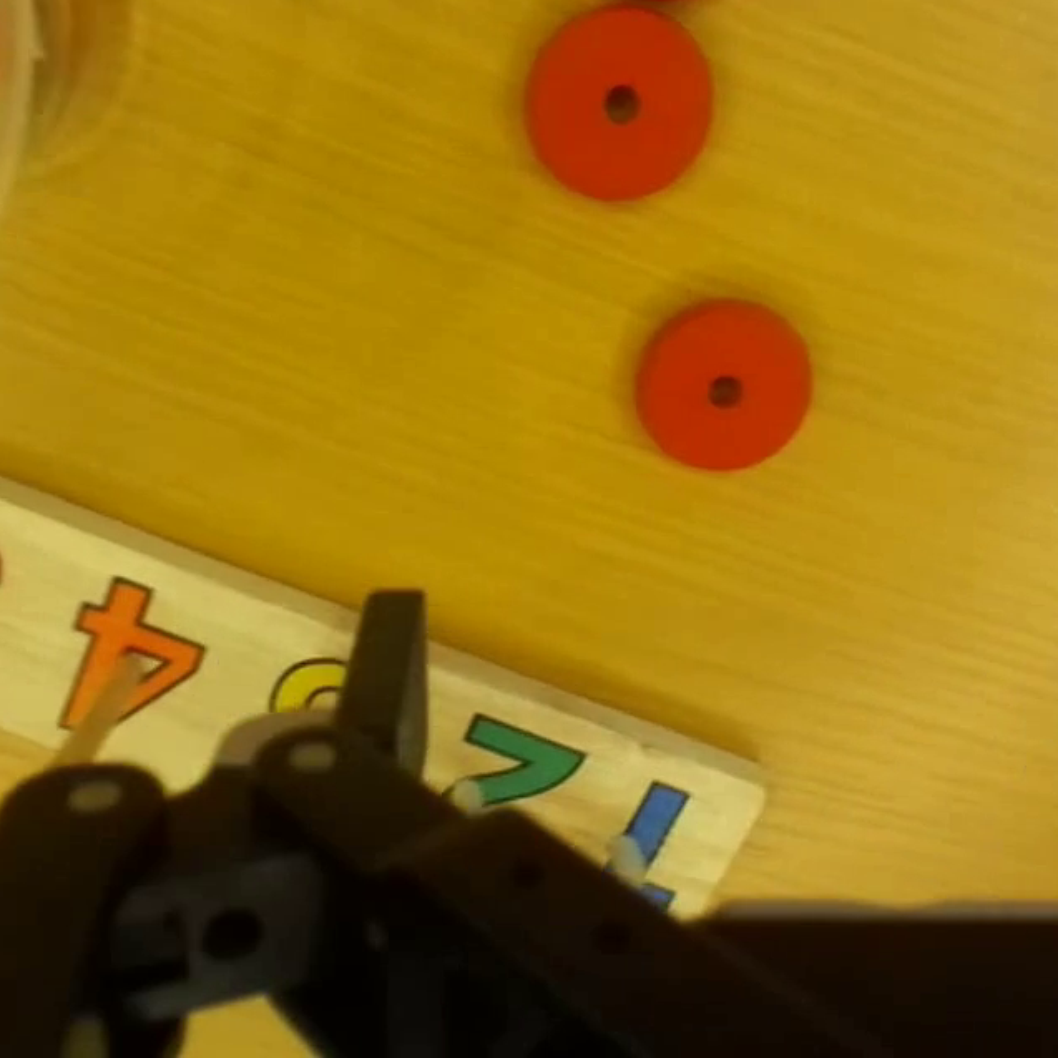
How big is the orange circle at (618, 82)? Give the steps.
Physical size: about 3.6 cm
Edge pixels: (618, 7), (618, 200)
Size in the image = 200 - 7 = 193 px
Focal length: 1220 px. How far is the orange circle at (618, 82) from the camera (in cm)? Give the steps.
Distance from the camera = focal length * physical size / size in the image = 1220 * 3.6 / 193 = 22.8 cm
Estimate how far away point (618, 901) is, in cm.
8.9
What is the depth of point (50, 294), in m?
0.258
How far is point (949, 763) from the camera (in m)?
0.299
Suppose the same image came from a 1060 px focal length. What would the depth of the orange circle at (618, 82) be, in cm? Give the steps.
Distance from the camera = focal length * physical size / size in the image = 1060 * 3.6 / 193 = 19.8 cm
